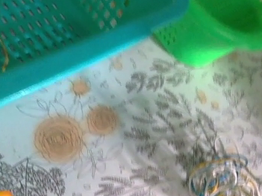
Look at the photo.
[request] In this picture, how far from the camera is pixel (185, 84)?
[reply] Around 0.323 m.
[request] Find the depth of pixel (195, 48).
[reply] I'd estimate 0.293 m.
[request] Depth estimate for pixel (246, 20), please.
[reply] Around 0.408 m.
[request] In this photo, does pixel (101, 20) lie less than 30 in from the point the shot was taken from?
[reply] Yes
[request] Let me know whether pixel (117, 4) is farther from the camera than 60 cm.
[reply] No
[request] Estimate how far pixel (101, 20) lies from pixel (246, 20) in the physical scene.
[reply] Close to 0.230 m.
